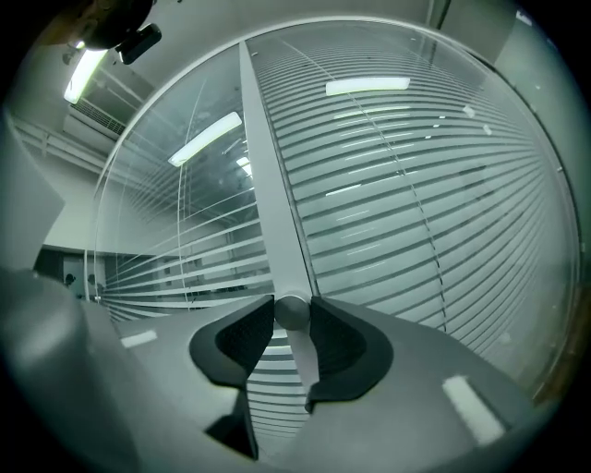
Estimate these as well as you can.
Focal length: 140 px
Point to the mullion, then give the depth in centimeters.
<269, 186>, 14 centimeters
Checking: how far is the point at <189, 119> from my camera right now? Reply in plain English.
Estimated at 26 centimeters.
depth of the glazed blinds at <416, 213>
Reply in plain English.
Its depth is about 13 centimeters.
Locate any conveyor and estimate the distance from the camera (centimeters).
No conveyor in view, so I can't say.
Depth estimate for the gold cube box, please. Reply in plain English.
I can't tell, because I don't see any gold cube box.
